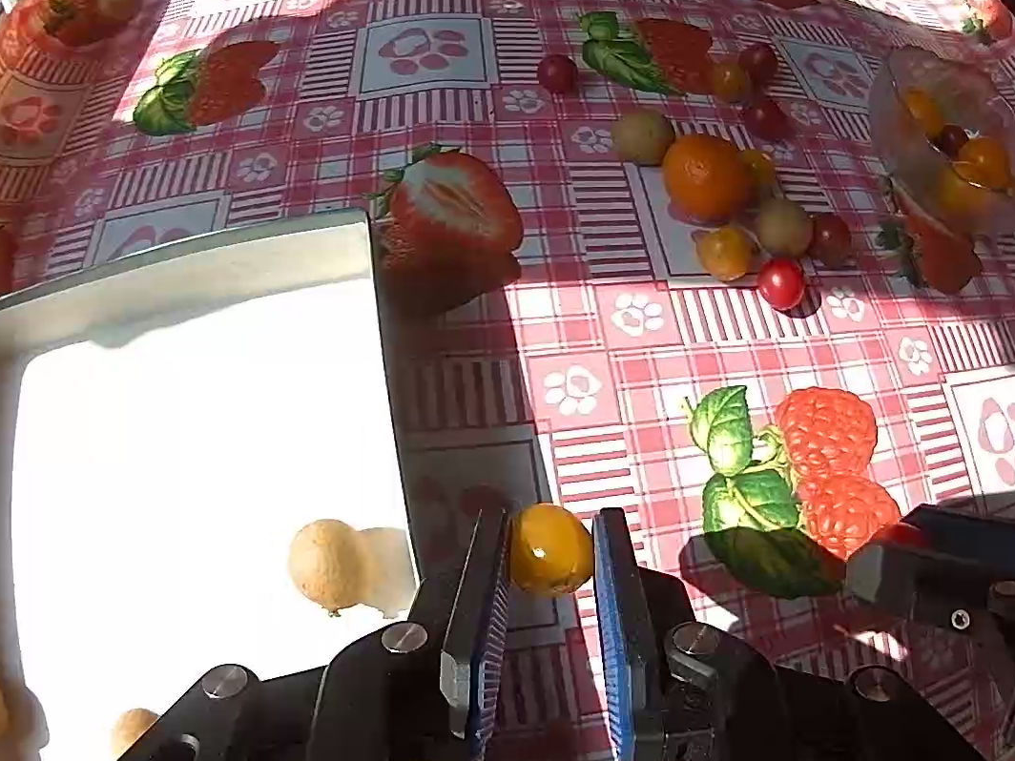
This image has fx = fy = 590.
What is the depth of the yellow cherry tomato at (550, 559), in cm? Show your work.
Real size ~ 1.9 cm
Opposite edges: (548, 596), (555, 506)
Size in the image = sqrt((555 - 548)**2 + (596 - 506)**2) = 90 px
Distance = focal length * real size / size in the image = 590 * 1.9 / 90 = 12.5 cm
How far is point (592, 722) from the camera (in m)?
0.161
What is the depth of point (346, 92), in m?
0.259
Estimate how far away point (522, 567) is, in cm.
11.4
